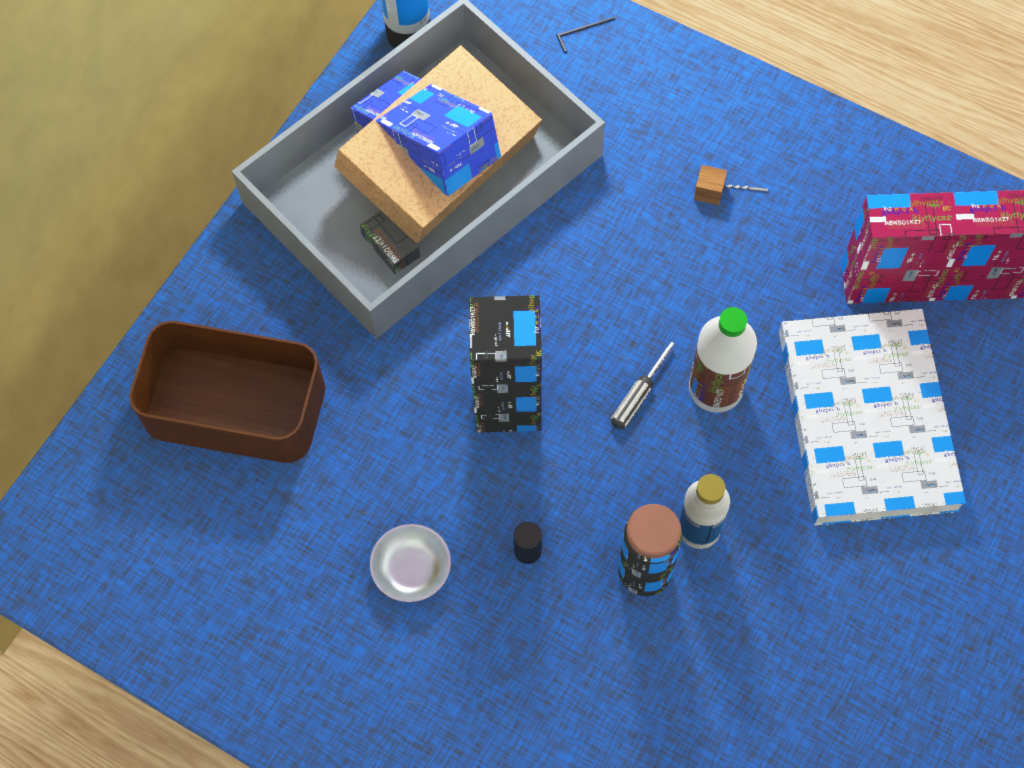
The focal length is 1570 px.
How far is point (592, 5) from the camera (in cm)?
209.1
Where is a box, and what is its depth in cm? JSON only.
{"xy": [433, 130], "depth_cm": 187.7}
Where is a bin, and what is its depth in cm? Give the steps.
Pixel: (228, 391)
Edges: (135, 374), (320, 407)
Size in pixels = √((320 − 135)² + (407 − 374)²) = 188 px
Actual size ≈ 21.7 cm
Distance from the camera = focal length × actual size / size in pixels = 1570 × 21.7 / 188 = 181.2 cm
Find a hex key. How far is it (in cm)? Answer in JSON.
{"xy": [579, 29], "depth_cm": 207.2}
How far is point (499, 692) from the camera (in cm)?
172.1
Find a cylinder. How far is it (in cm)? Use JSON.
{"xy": [527, 542], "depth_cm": 172.9}
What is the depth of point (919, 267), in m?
1.825
